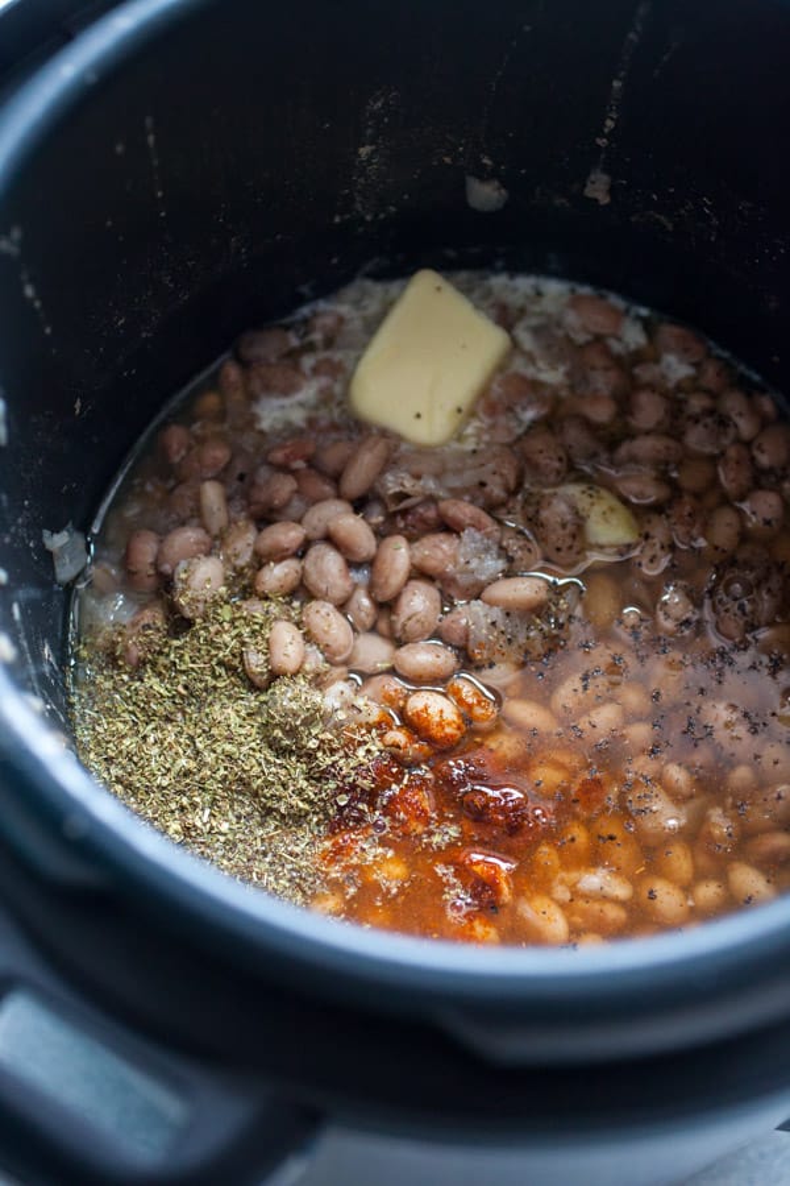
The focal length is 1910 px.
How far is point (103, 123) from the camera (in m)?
0.337
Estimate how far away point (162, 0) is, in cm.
33.1
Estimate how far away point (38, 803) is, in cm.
27.9
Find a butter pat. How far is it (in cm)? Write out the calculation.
Location: (427, 363)
Edge pixels: (390, 428), (462, 295)
Span in pixels = √((462 − 390)² + (428 − 295)²) = 151 px
Real span ≈ 3.2 cm
Distance = focal length × real span / span in pixels = 1910 × 3.2 / 151 = 40.5 cm
